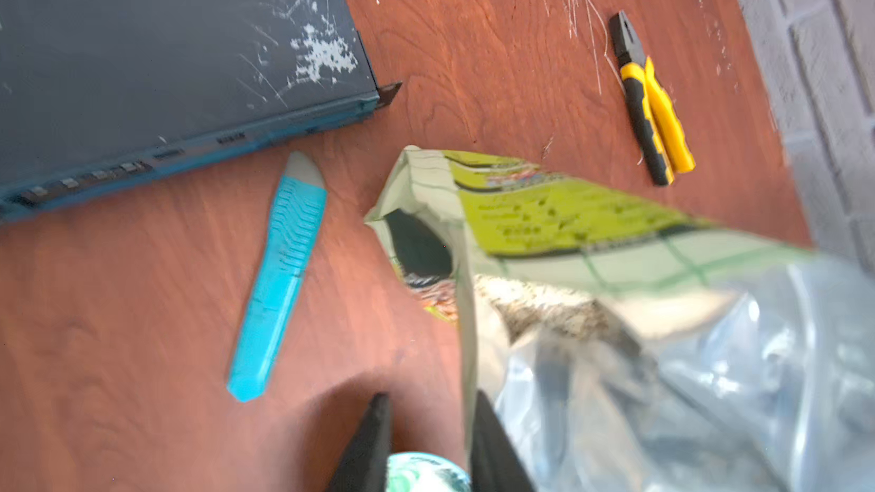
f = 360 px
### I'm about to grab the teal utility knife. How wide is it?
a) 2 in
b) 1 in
b

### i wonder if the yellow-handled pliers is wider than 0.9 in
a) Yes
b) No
a

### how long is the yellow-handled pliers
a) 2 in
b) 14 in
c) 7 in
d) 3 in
c

